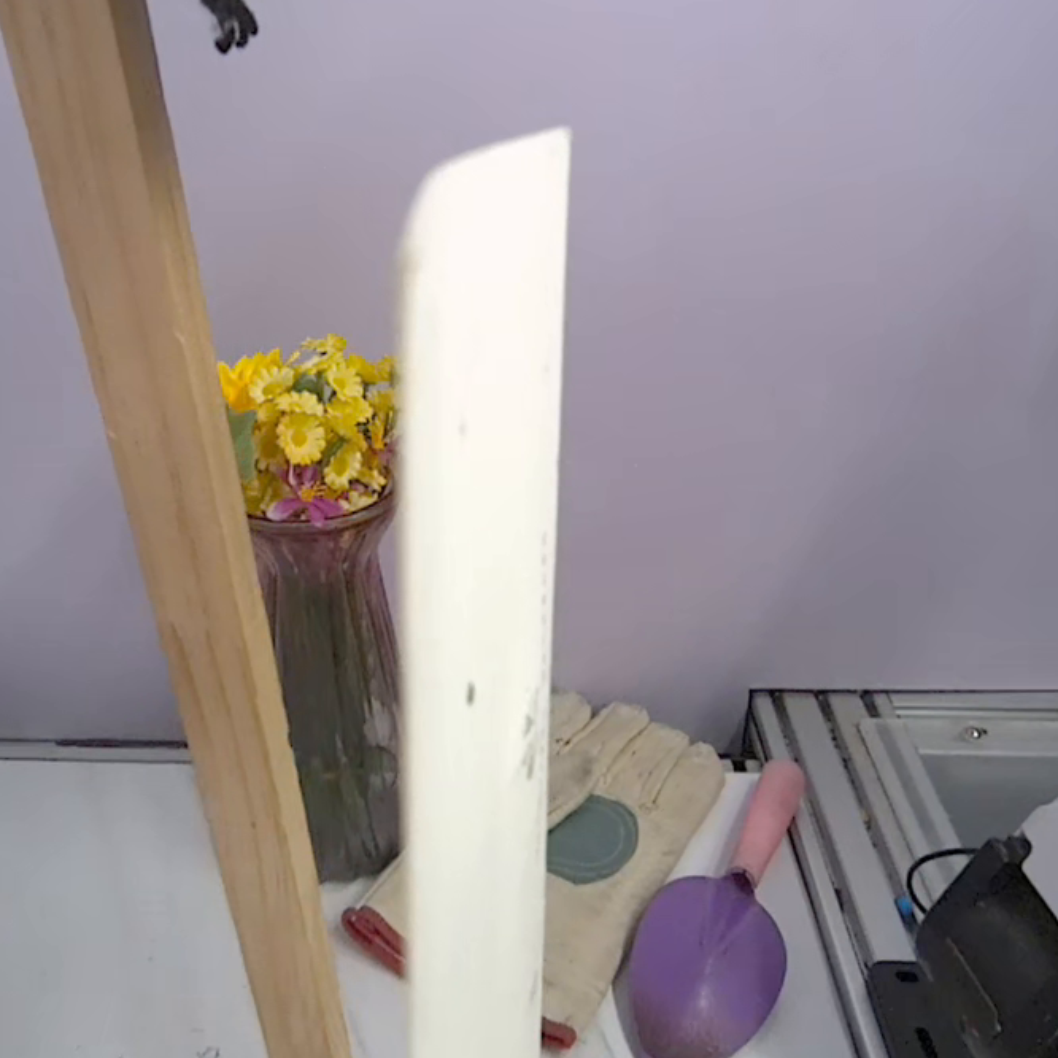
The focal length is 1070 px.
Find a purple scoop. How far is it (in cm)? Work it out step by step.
Position in the image: (709, 949)
Endpoints: (644, 914), (777, 928)
Span in the image = √((777 - 644)² + (928 - 914)²) = 134 px
Real span ≈ 6.5 cm
Distance from the camera = focal length × real span / span in the image = 1070 × 6.5 / 134 = 51.9 cm
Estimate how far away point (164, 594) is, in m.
0.274
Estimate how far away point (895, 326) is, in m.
0.605
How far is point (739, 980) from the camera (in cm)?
51.5
